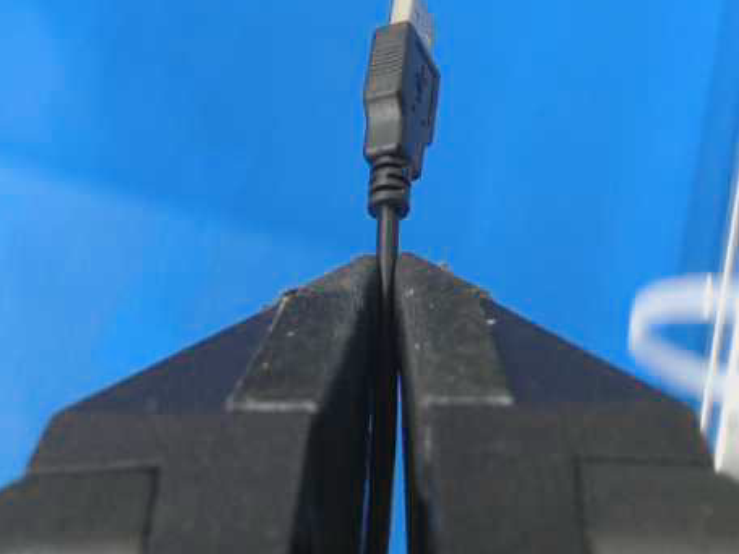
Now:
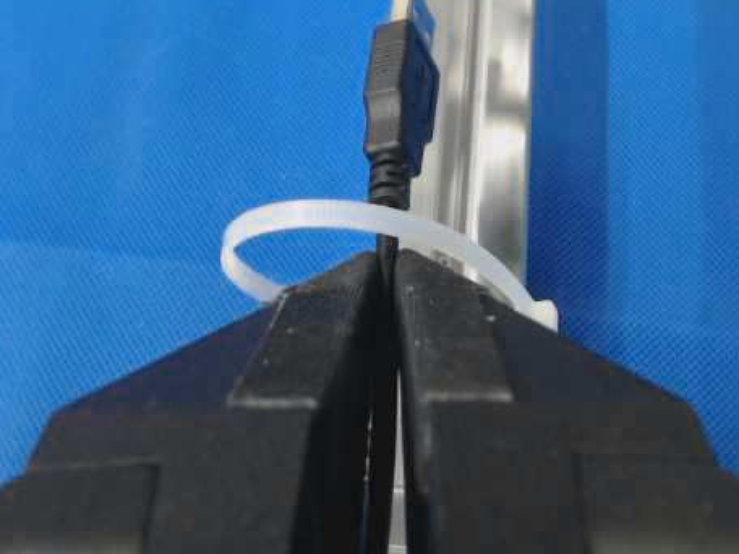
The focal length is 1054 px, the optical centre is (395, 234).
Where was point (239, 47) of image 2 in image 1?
[585, 120]
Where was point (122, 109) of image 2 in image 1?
[477, 163]
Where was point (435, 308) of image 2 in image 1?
on the gripper
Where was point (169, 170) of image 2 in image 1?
[516, 225]
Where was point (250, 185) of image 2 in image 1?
[588, 249]
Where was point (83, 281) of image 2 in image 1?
hidden
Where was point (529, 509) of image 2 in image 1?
on the gripper
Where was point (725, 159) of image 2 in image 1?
out of view
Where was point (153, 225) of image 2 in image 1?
[499, 274]
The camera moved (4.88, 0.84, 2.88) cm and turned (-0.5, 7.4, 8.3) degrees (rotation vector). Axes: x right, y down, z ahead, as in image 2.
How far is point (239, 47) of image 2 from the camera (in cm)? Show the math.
Match in image 1: (585, 120)
Lens distortion: small
Corrected for the turn = (585, 120) rotated by (0.5, -7.4, -8.3) degrees = (429, 96)
Parallax in x = 429 - 239 = 190 px
Pixels from centre = 429 - 395 = 34 px
Depth = (focal length * move right - pixels from centre * move ahead) / parallax = (1054 * 4.88 - 34 * 2.88) / 190 = (5143.52 - 97.92) / 190 = 5045.6 / 190 = 26.6 cm
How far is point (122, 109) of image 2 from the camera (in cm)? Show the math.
Match in image 1: (477, 163)
Lens distortion: small
Corrected for the turn = (477, 163) rotated by (0.5, -7.4, -8.3) degrees = (329, 153)
Parallax in x = 329 - 122 = 207 px
Pixels from centre = 329 - 395 = -66 px
Depth = (focal length * move right - pixels from centre * move ahead) / parallax = (1054 * 4.88 - (-66) * 2.88) / 207 = (5143.52 - (-190.08)) / 207 = 5333.6 / 207 = 25.8 cm
